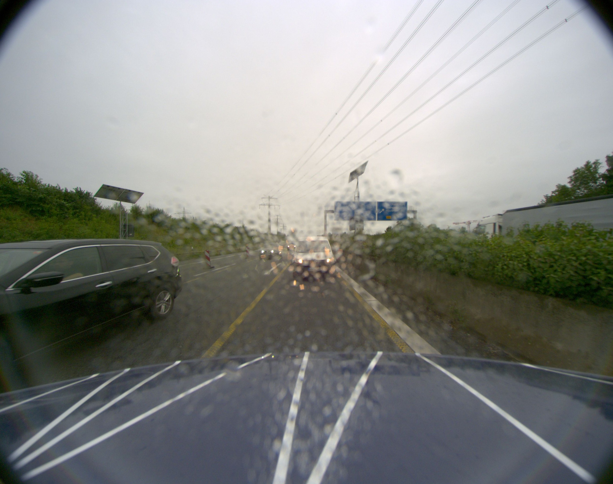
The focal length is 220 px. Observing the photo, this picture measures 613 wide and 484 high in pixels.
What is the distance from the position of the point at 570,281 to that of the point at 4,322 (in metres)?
5.81

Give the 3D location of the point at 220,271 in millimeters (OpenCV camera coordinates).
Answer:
(-5167, 1627, 12716)

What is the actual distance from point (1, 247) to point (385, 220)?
4965 centimetres

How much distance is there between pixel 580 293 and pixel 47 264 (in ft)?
20.3

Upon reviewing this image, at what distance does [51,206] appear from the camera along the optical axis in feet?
58.2

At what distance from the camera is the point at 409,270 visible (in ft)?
19.0

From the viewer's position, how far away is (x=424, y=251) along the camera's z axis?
5316 millimetres

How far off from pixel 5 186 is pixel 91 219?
5.74 meters

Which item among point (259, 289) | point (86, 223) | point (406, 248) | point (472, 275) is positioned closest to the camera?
point (472, 275)

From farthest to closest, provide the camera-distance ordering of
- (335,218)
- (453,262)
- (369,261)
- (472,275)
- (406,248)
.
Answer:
(335,218)
(369,261)
(406,248)
(453,262)
(472,275)

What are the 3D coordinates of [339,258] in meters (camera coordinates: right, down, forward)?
(2.32, 1.03, 15.86)

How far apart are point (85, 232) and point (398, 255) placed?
22.4 meters

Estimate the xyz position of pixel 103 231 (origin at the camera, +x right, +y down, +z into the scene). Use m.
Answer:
(-19.08, -1.19, 20.15)

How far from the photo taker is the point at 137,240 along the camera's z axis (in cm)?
2291

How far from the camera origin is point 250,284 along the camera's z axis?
28.6ft

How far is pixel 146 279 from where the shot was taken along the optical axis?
4004 millimetres

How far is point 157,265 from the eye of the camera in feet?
14.8

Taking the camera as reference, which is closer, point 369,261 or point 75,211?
point 369,261

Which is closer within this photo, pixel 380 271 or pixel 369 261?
pixel 380 271

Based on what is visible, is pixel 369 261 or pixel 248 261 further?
pixel 248 261

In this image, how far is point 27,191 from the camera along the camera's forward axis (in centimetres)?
1662

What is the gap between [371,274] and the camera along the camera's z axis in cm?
831

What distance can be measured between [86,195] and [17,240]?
38.0ft
